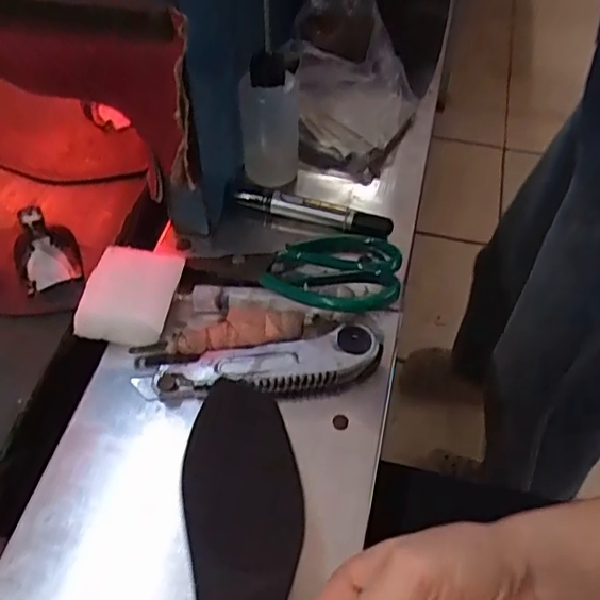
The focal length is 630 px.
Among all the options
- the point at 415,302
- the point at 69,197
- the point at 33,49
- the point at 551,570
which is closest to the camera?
the point at 551,570

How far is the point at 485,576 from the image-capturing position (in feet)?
0.877

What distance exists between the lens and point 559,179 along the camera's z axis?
82.4 centimetres

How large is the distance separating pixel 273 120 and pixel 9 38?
206 mm

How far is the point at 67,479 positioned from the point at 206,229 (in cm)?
21.9

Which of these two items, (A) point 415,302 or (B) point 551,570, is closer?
(B) point 551,570

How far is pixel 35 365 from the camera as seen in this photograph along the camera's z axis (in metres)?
0.445

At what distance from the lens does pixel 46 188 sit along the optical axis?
22.29 inches

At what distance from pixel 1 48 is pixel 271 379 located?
272 mm

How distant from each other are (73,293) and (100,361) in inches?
2.76

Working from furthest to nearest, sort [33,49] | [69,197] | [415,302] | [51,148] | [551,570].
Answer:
[415,302], [51,148], [69,197], [33,49], [551,570]

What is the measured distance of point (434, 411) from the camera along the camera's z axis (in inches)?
50.22

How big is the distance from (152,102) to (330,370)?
0.680 feet

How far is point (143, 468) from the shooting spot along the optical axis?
385 mm

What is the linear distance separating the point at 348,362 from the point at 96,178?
11.71 inches

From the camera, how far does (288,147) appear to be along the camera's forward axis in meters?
0.551

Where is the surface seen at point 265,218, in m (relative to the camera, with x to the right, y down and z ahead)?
(-0.029, -0.069, 0.533)

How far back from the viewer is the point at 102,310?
43.7 centimetres

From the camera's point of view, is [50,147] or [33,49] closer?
[33,49]

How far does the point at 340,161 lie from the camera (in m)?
0.574

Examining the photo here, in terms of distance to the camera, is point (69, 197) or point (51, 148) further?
point (51, 148)

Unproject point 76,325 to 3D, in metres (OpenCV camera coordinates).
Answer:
(-0.157, 0.017, 0.440)

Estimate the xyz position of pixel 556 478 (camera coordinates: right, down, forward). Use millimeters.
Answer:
(369, 256, 902)
